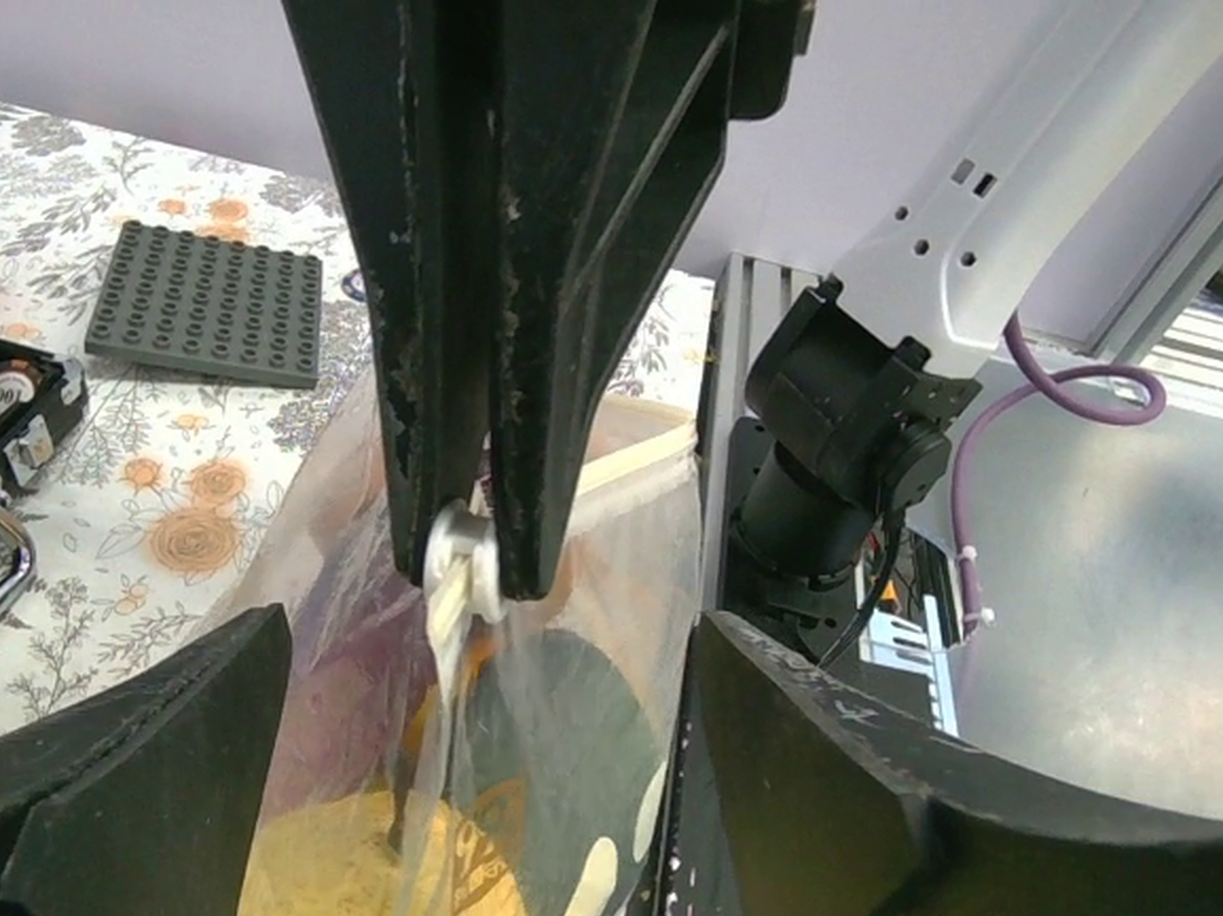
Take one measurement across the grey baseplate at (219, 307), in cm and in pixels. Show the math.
Physical span ≈ 12.5 cm
Edge pixels: (104, 286), (318, 326)
Apparent span = √((318 - 104)² + (326 - 286)²) = 218 px
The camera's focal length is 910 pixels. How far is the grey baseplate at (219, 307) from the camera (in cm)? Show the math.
Depth = focal length × physical span / apparent span = 910 × 12.5 / 218 = 52.2 cm
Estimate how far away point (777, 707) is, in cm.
10.8
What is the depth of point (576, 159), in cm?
9.0
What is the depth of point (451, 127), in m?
0.095
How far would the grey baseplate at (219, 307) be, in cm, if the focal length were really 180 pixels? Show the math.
Depth = focal length × physical span / apparent span = 180 × 12.5 / 218 = 10.3 cm
